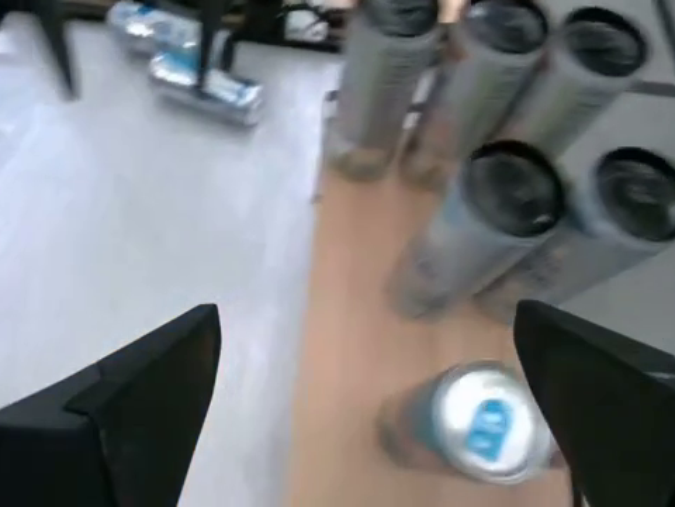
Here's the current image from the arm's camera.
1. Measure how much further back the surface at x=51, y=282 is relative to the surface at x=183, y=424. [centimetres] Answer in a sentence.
The additional distance from the camera to the surface at x=51, y=282, beyond the surface at x=183, y=424, is 40.1 cm.
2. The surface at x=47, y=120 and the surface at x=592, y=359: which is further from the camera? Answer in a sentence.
Between the surface at x=47, y=120 and the surface at x=592, y=359, the greater distance from the camera belongs to the surface at x=47, y=120.
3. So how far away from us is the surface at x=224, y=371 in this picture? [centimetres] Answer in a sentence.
The surface at x=224, y=371 is at a depth of 46.8 cm.
